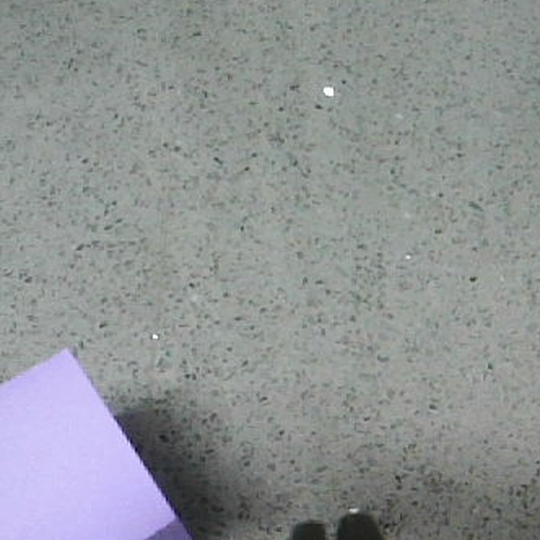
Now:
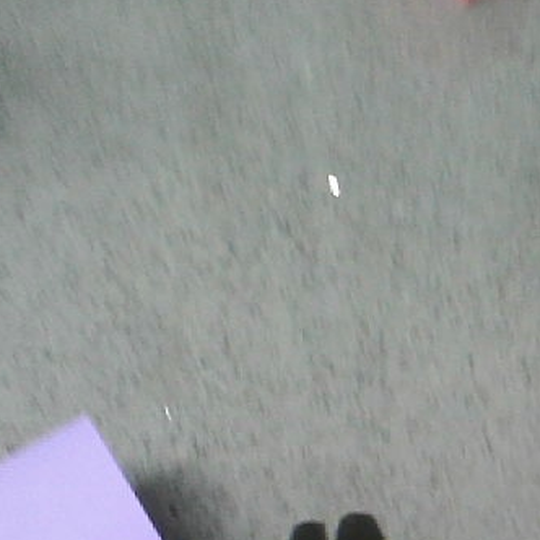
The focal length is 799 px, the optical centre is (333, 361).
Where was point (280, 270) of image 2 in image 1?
[271, 185]
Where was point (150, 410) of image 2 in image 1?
[137, 335]
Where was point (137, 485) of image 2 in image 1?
[126, 413]
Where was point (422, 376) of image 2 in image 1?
[421, 297]
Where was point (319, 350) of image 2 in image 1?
[313, 270]
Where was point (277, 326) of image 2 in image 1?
[268, 245]
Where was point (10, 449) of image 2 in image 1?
out of view
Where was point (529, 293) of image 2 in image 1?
[534, 208]
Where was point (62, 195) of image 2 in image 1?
[36, 104]
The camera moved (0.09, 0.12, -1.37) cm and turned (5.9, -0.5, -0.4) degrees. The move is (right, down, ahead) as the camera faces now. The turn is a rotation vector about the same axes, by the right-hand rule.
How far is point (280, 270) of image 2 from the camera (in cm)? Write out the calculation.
In image 1: (271, 185)
Lens distortion: small
With the camera's turn undone = (271, 185) rotated by (-5.9, 0.5, 0.4) degrees = (280, 269)
Disparity in y = 269 - 270 = -1 px, too small to triangulate
Estimated depth ≈ 34.6 cm
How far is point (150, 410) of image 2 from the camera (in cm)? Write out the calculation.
In image 1: (137, 335)
Lens distortion: small
With the camera's turn undone = (137, 335) rotated by (-5.9, 0.5, 0.4) degrees = (144, 416)
Disparity in x = 144 - 150 = -6 px, too small to triangulate
Estimated depth ≈ 31.1 cm
